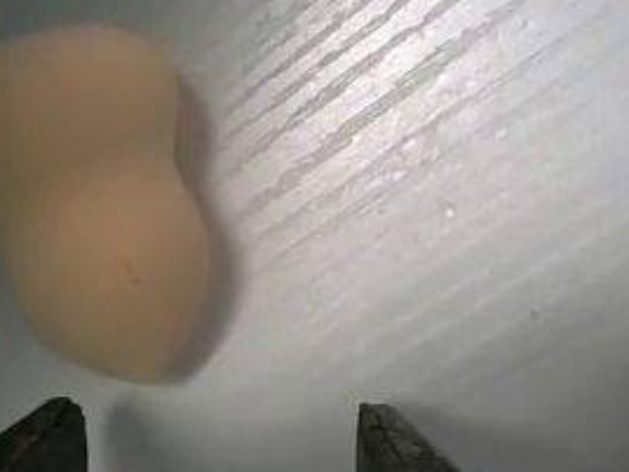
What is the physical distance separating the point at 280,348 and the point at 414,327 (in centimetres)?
2.3

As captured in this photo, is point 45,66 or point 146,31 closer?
point 45,66

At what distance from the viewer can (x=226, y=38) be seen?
0.514 feet

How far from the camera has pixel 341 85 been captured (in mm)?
154

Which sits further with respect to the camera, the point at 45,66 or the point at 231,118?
the point at 231,118

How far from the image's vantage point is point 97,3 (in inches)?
6.30

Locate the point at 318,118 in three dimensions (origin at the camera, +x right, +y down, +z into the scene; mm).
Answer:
(0, -19, 155)

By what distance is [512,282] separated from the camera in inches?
5.94

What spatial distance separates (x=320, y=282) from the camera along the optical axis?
0.156 meters

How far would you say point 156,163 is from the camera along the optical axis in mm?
140

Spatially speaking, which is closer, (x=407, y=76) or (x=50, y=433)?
(x=50, y=433)

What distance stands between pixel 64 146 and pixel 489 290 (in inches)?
2.77

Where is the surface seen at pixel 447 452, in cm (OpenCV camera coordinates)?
(2.2, 3.6, 15.3)

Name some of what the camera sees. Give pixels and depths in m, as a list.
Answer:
- beige egg-shaped sponge [80, 207]: 0.135 m

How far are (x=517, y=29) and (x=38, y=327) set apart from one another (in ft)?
0.290

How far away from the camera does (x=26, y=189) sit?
134mm

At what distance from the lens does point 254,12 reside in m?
0.156

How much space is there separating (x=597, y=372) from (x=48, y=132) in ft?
0.305
